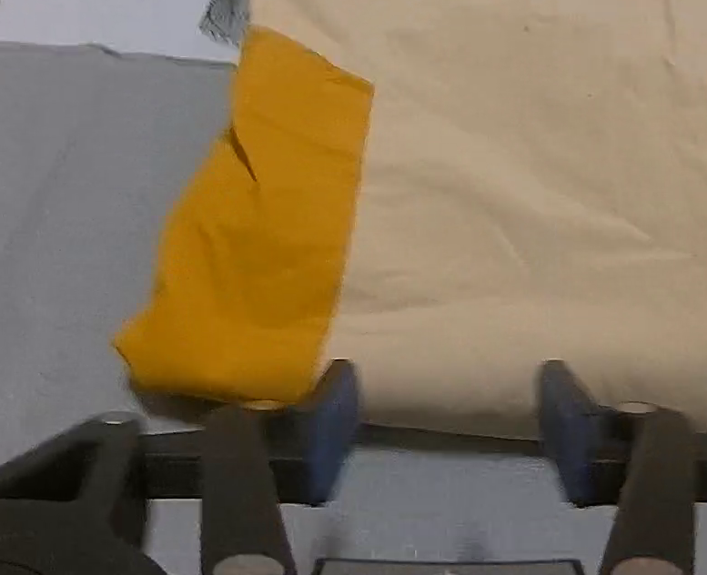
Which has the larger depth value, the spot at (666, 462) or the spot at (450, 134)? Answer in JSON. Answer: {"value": "spot at (450, 134)"}
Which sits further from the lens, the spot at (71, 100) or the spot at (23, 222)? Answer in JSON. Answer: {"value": "spot at (71, 100)"}
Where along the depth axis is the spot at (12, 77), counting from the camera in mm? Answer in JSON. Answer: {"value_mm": 393}
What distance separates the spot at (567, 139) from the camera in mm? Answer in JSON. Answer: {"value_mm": 304}
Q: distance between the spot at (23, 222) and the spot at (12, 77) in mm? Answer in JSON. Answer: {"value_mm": 135}
